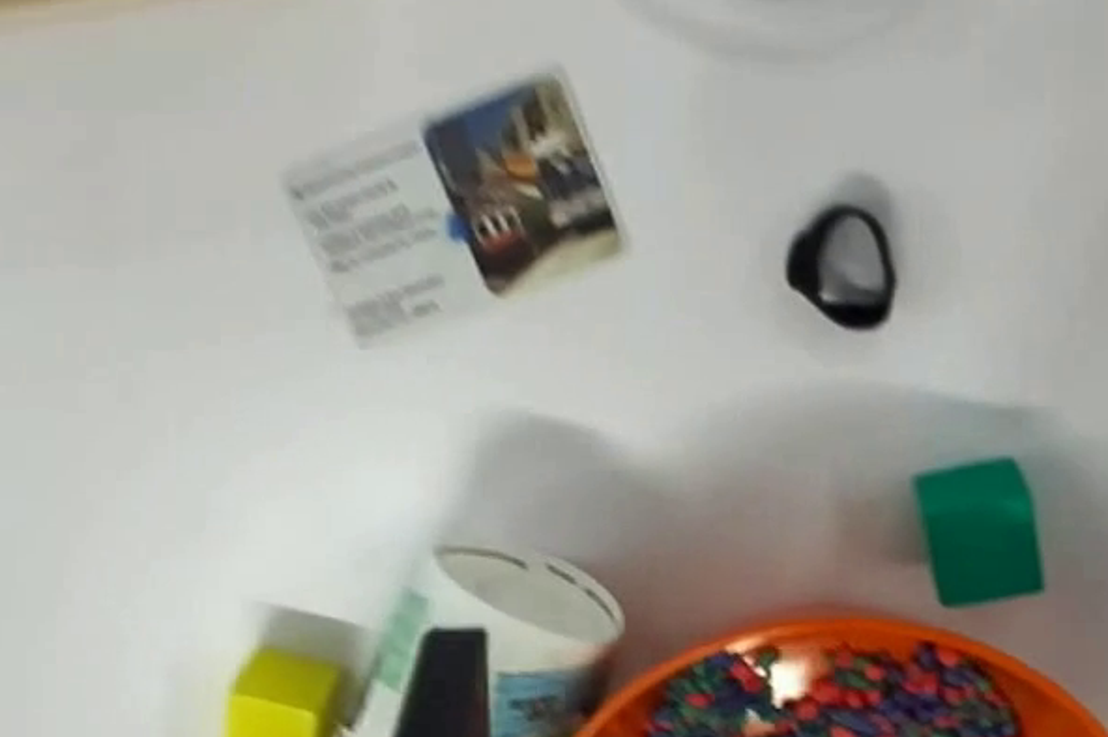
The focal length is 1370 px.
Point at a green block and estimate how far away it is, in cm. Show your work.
Pixel: (974, 496)
Edge pixels: (928, 543), (1034, 522)
Size in the image = √((1034 - 928)² + (543 - 522)²) = 108 px
Actual size ≈ 3.0 cm
Depth = focal length × actual size / size in the image = 1370 × 3.0 / 108 = 38.1 cm
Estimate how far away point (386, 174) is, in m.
0.387
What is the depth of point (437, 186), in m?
0.387
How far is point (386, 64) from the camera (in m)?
0.374
